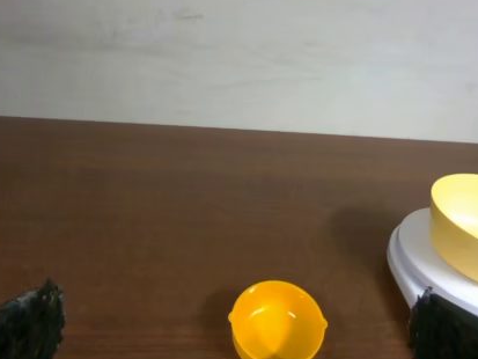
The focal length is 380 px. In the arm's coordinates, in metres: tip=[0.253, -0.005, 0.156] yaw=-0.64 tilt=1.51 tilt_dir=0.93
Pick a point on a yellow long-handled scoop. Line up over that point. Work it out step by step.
Yellow long-handled scoop: pixel (277, 327)
Spot straight below the gripper: below the image
Offset right in the image ≈ 0.036 m
Offset up in the image ≈ 0.123 m
Image right, in the arm's axes = (cos(yaw), sin(yaw)) = (cos(-0.64), sin(-0.64)) = (0.802, -0.597)
Image up, in the arm's axes = (-sin(yaw), cos(yaw)) = (0.597, 0.802)
Move = offset right × image right + offset up × image up = 0.036 × (0.802, -0.597) + 0.123 × (0.597, 0.802) = (0.102, 0.077) m
Goal = tip + move = (0.253, -0.005) + (0.102, 0.077) = (0.355, 0.072) m
Length of the move = √(0.102² + 0.077²) = 0.128 m
Already lined up (within 0.02 m)? 0.128 ≥ 0.02, so no
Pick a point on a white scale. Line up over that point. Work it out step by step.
White scale: pixel (416, 263)
Spot straight below the gripper: below the image
Offset right in the image ≈ 0.156 m
Offset up in the image ≈ 0.175 m
Image right, in the arm's axes = (cos(yaw), sin(yaw)) = (cos(-0.64), sin(-0.64)) = (0.802, -0.597)
Image up, in the arm's axes = (-sin(yaw), cos(yaw)) = (0.597, 0.802)
Move = offset right × image right + offset up × image up = 0.156 × (0.802, -0.597) + 0.175 × (0.597, 0.802) = (0.230, 0.047) m
Goal = tip + move = (0.253, -0.005) + (0.230, 0.047) = (0.483, 0.042) m
Length of the move = √(0.230² + 0.047²) = 0.235 m
Already lined up (within 0.02 m)? 0.235 ≥ 0.02, so no
